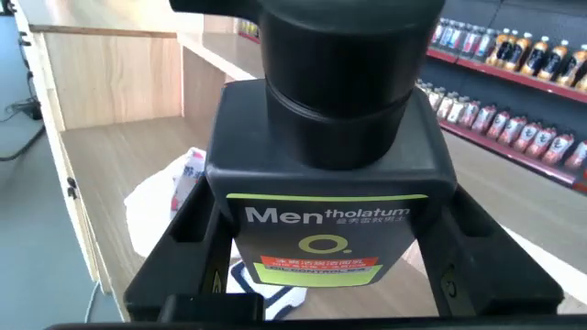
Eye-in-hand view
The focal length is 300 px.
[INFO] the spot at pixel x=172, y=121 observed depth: 0.95 m
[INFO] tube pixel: x=331, y=183
